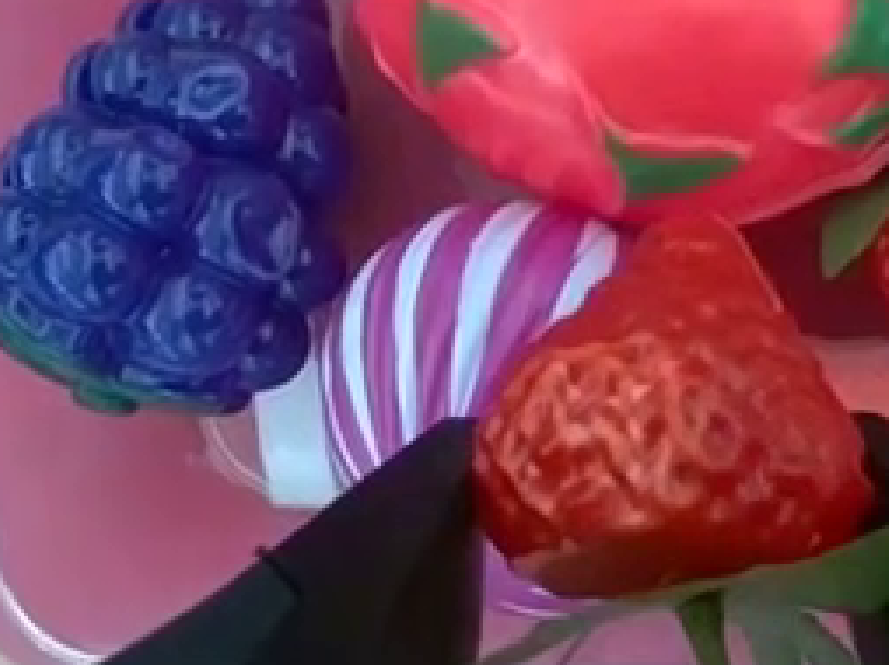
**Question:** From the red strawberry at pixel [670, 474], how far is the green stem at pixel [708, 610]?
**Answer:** Approx. 1.2 cm.

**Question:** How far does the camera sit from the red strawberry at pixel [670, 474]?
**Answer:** Approx. 8.3 cm.

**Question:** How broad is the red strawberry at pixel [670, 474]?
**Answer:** Approx. 2.9 cm.

